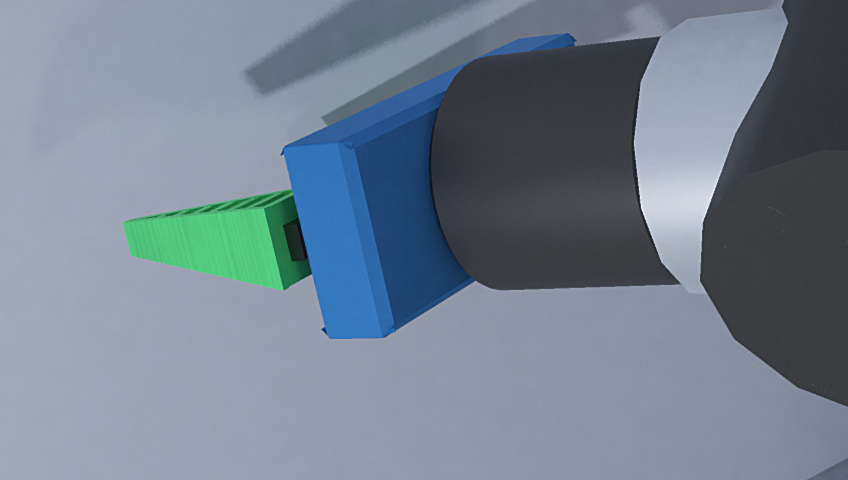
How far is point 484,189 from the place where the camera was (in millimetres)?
570

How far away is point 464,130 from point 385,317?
5.8 cm

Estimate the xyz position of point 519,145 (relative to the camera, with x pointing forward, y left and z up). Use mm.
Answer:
(563, -27, 26)

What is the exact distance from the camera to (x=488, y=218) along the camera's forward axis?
0.573 meters

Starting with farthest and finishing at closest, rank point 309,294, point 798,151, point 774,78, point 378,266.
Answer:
point 309,294, point 378,266, point 774,78, point 798,151

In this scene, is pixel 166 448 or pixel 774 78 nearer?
pixel 774 78

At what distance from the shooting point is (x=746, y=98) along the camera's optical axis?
52.1 centimetres

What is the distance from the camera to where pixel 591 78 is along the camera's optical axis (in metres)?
0.559

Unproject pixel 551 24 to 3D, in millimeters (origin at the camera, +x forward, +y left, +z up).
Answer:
(732, -46, 78)

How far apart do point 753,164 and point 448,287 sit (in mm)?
132

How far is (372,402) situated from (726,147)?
1.041 feet

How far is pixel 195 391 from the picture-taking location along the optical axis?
2.532 ft

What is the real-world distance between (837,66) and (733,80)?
42 mm

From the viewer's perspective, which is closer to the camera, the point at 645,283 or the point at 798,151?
the point at 798,151

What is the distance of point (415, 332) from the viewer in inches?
31.34

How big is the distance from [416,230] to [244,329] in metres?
0.200

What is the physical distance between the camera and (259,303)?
75.8cm

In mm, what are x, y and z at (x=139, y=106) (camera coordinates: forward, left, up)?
(687, 97, 45)

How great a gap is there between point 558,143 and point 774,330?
8.1cm

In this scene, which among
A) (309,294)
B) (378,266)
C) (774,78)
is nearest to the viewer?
(774,78)

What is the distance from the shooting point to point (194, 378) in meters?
0.768

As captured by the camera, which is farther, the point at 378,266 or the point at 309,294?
the point at 309,294

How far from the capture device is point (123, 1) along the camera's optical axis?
661 millimetres
